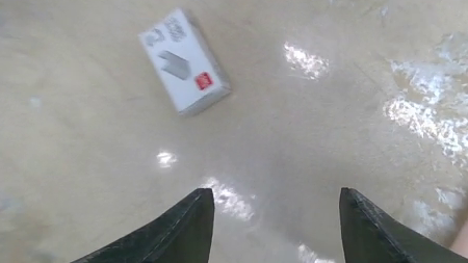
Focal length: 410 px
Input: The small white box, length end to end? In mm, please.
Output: 55
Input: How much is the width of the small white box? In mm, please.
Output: 32
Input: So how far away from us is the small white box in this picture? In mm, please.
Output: 230
